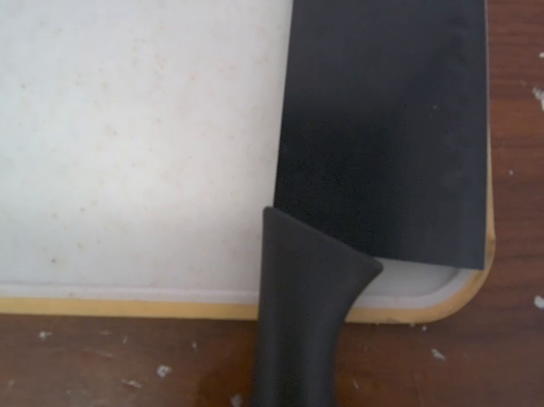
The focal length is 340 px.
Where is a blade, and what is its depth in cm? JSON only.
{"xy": [383, 131], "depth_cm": 11.5}
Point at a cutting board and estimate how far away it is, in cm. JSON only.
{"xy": [25, 86], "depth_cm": 11.4}
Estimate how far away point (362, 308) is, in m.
0.11
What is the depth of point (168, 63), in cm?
11.8
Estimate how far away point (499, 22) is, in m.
0.13
